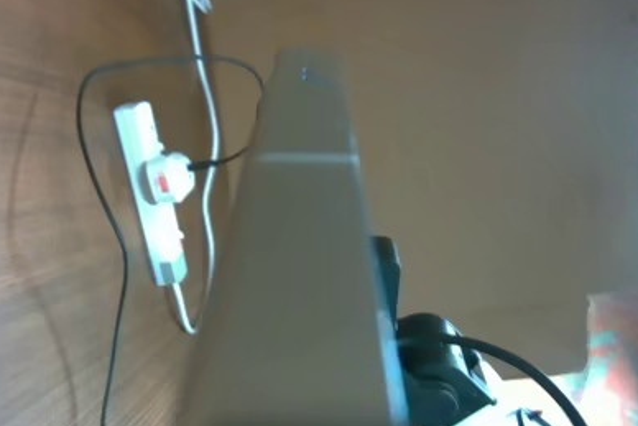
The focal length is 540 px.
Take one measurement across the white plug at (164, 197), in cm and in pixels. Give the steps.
Real span ≈ 20.4 cm
Edge pixels: (142, 102), (184, 276)
Span in pixels = √((184 - 142)² + (276 - 102)²) = 179 px
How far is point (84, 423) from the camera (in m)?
0.450
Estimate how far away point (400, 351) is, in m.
0.379
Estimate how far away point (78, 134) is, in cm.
47.7
